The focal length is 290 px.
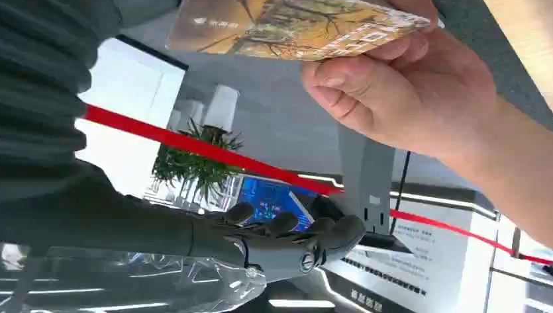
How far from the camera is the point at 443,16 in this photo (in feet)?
4.10

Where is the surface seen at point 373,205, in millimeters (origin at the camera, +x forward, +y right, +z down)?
(1123, 380, 193)

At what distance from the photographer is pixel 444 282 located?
451.4cm

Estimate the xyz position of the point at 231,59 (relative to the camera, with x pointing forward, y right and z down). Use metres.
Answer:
(2.252, -0.354, -0.766)

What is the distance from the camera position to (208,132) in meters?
2.77

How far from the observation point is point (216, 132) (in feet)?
9.09

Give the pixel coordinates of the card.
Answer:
[293,24]

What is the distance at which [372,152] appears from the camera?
1.16 meters

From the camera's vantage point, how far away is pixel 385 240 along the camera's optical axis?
1.12 m

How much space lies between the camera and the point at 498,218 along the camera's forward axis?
15.339 feet

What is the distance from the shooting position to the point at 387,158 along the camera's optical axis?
3.946 feet
